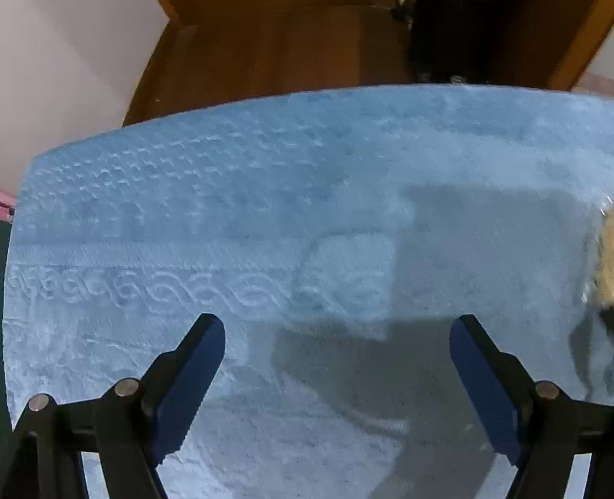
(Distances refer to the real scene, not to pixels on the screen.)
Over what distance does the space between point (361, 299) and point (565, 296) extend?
0.369 feet

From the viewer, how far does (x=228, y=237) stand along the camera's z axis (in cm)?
18.3

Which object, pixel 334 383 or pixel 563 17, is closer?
pixel 334 383

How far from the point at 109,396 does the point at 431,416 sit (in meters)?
0.14

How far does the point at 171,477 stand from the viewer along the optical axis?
16.0cm

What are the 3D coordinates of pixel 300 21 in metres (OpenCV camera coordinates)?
(-0.037, -0.835, 1.047)

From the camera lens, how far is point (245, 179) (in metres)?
0.19

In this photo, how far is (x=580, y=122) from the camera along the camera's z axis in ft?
0.52

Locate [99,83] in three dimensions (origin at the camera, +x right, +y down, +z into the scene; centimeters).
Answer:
(-67.9, -51.4, 84.8)

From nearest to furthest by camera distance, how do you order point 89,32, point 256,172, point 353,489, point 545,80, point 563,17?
point 353,489 → point 256,172 → point 563,17 → point 545,80 → point 89,32

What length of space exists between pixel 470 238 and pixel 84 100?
1.10 meters

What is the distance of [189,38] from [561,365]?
1.49m

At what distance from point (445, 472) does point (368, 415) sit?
0.176ft

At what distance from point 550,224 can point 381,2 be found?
1.22m

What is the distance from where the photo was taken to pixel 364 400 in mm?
153

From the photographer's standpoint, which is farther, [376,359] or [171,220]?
[171,220]

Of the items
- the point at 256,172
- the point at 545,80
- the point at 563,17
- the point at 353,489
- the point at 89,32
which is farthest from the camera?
the point at 89,32

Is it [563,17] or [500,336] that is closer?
[500,336]

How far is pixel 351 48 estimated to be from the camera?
0.98 meters

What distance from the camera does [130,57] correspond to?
962 millimetres

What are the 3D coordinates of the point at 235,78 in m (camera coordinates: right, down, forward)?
(-0.252, -0.574, 1.035)

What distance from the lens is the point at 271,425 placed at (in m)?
0.16

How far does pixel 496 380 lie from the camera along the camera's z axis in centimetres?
7.4
